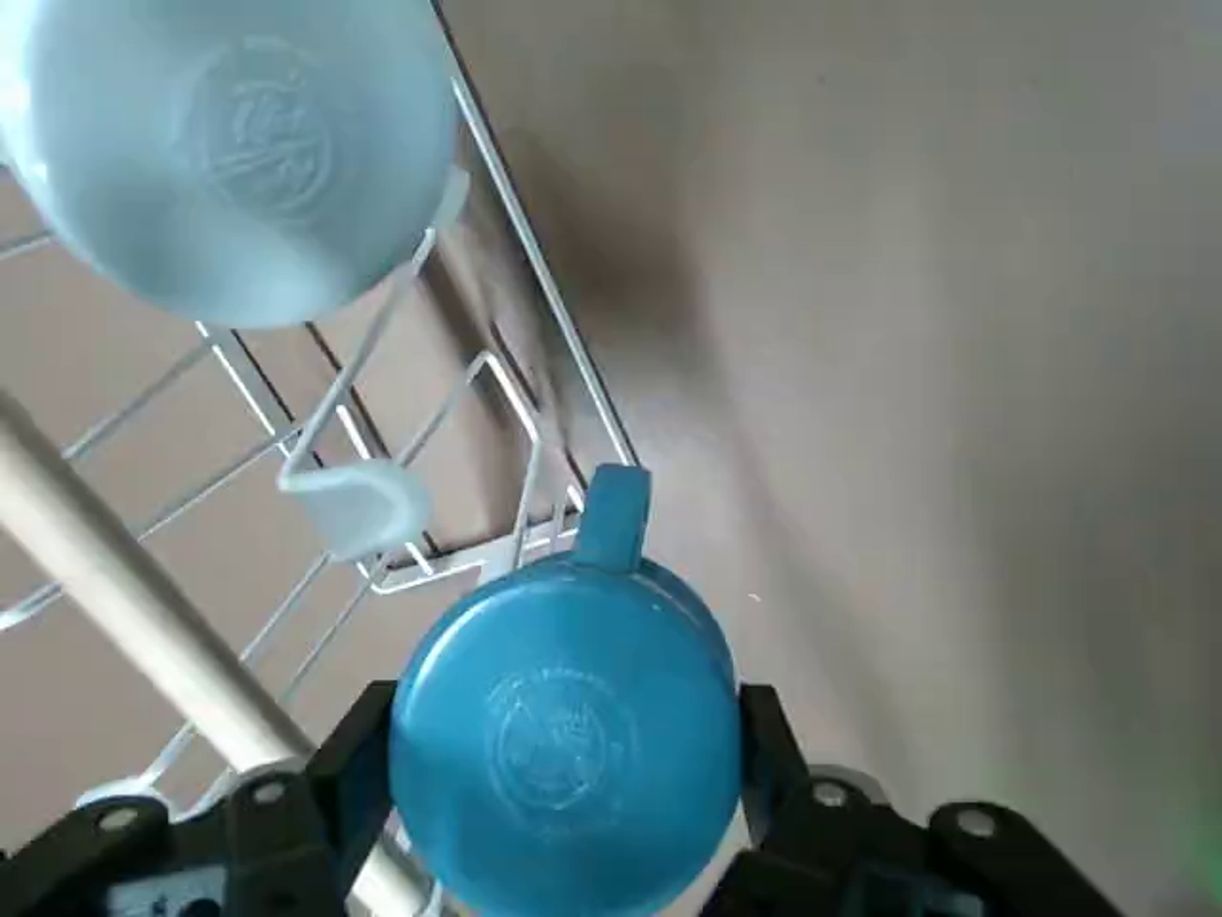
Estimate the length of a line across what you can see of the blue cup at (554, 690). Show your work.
Actual span ≈ 5.9 cm
Edges: (396, 690), (736, 690)
Apparent span = 736 - 396 = 340 px
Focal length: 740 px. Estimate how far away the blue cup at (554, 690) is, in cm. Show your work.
Distance = focal length * actual span / apparent span = 740 * 5.9 / 340 = 12.8 cm
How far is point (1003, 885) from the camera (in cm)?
8.4
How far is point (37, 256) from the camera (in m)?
0.275
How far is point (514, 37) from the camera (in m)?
0.236
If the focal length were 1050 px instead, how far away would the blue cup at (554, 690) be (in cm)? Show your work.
Distance = focal length * actual span / apparent span = 1050 * 5.9 / 340 = 18.2 cm
